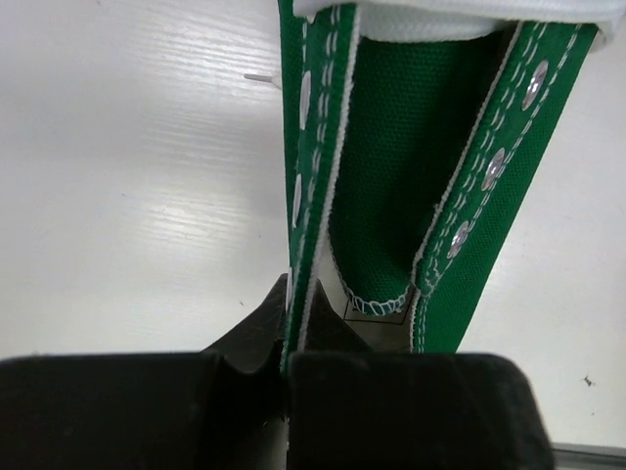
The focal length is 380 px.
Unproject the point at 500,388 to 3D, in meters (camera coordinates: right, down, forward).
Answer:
(0.015, 0.012, 0.032)

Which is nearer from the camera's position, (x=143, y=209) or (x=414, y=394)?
(x=414, y=394)

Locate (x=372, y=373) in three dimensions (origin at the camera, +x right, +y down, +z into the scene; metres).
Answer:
(0.005, 0.011, 0.032)

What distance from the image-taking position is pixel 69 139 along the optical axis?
236mm

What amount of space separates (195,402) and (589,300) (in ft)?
1.197

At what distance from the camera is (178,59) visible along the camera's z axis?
0.747ft

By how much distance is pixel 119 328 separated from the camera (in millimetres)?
281

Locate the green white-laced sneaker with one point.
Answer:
(386, 186)

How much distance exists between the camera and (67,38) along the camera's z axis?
0.717 feet

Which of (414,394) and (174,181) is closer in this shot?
(414,394)

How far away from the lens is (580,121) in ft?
0.860

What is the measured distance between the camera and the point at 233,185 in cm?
25.5

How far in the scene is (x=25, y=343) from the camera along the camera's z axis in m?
0.278

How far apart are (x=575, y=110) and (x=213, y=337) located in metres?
0.305

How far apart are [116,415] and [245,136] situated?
232 millimetres

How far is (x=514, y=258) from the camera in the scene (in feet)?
0.959

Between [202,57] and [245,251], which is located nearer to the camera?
[202,57]

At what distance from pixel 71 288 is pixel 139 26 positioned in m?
0.179
